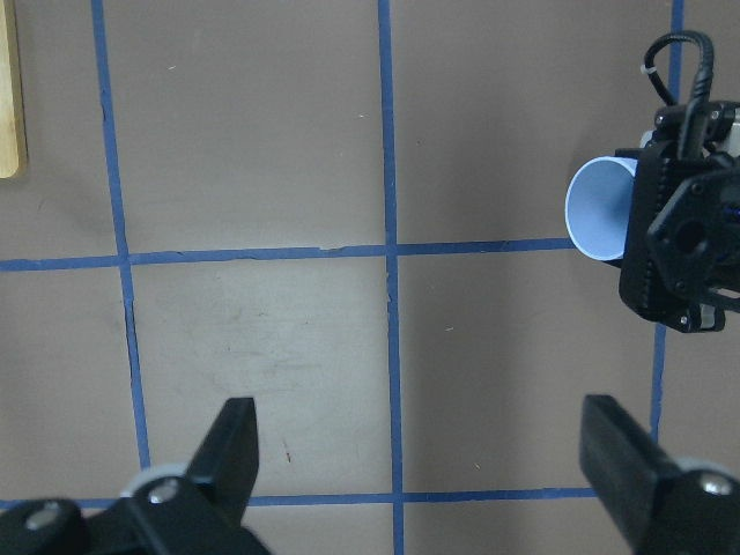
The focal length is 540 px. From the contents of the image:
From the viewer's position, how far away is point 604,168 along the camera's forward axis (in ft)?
1.316

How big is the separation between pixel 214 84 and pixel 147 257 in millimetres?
162

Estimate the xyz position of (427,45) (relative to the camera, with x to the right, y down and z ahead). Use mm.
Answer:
(40, -191, 450)

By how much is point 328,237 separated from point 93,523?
1.268ft

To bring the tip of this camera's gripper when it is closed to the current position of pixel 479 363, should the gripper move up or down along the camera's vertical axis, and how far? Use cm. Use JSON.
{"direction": "down", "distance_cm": 4.1}

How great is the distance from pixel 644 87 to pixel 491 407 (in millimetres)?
306

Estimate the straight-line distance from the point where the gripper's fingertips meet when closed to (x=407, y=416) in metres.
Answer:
0.355

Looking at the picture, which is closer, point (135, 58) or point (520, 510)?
point (135, 58)

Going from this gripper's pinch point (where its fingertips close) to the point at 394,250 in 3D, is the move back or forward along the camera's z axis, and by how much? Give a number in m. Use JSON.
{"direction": "forward", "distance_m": 0.318}

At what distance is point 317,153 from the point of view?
465 mm

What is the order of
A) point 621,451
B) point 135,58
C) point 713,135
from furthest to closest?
point 135,58 → point 713,135 → point 621,451

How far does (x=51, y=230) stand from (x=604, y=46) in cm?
50.1

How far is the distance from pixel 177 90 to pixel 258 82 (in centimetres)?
7.0

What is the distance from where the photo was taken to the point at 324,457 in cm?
51.0

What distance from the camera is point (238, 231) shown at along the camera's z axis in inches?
18.79

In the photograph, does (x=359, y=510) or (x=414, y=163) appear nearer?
(x=414, y=163)

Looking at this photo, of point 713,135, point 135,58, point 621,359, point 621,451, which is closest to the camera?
point 621,451

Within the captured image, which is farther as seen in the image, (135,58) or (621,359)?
(621,359)

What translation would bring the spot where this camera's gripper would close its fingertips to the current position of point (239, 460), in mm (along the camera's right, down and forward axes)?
(-44, 5, -32)

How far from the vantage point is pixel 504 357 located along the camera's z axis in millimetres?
490

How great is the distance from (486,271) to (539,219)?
0.210ft

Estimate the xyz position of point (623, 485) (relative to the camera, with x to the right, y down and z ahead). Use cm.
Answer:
(5.3, 4.6, 11.8)

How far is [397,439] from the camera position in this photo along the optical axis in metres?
0.505

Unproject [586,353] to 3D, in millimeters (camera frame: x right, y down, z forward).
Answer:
(187, 70, 488)

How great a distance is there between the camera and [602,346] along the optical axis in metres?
0.486

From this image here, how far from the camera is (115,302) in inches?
19.27

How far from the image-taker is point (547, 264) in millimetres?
476
